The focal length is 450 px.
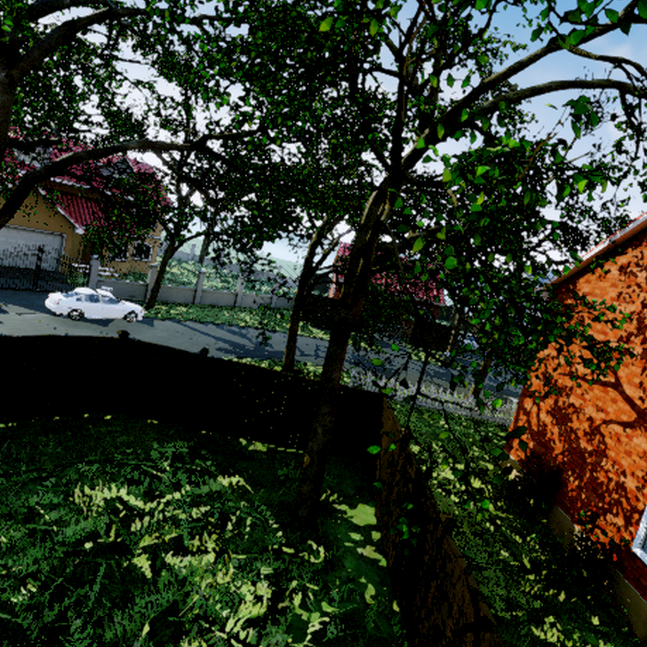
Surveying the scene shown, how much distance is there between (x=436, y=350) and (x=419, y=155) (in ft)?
97.0

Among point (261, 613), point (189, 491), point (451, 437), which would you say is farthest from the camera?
point (451, 437)

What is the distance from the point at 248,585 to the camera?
8.86 meters

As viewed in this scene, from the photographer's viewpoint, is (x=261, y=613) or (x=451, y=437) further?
(x=451, y=437)

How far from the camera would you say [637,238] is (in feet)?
39.0

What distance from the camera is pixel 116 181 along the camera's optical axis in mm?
12732

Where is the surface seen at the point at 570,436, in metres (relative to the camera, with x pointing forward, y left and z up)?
(13.08, -7.31, -3.31)

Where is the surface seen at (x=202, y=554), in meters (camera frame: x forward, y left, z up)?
(9.66, 2.46, -4.73)

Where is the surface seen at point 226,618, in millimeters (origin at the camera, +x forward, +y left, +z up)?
(8198, 1662, -5106)

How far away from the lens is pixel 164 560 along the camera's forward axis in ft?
30.3

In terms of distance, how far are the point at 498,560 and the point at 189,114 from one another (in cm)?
1602

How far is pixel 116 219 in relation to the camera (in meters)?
13.0

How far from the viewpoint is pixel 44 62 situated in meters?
12.1

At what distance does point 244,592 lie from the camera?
8.46 m

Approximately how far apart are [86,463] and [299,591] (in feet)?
19.9

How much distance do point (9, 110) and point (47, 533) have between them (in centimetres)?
857

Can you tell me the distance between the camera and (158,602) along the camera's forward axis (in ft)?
25.7

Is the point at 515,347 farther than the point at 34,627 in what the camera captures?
Yes

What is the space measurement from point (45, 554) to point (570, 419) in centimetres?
1323

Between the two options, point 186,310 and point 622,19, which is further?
point 186,310

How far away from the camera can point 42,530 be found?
9.42m

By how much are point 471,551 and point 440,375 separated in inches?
787

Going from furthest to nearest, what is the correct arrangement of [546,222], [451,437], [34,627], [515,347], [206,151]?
[451,437]
[206,151]
[515,347]
[34,627]
[546,222]
